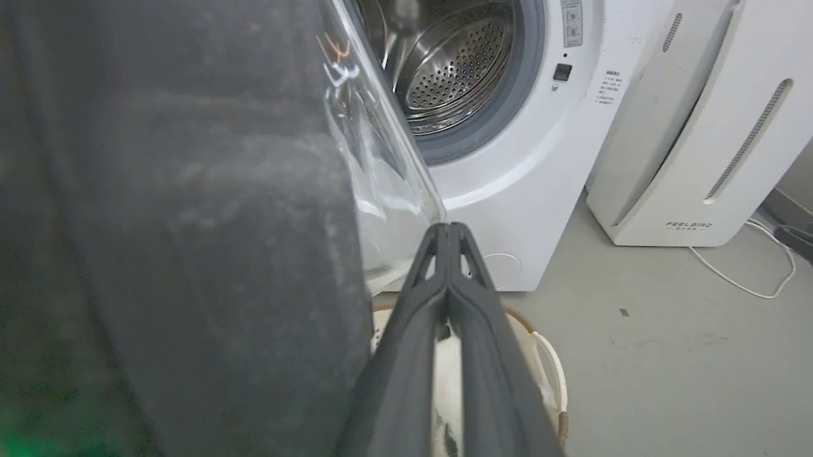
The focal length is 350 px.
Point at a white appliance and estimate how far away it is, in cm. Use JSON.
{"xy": [717, 107], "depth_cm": 69.9}
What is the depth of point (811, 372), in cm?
72.1
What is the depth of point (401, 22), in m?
0.74
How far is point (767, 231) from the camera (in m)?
1.13
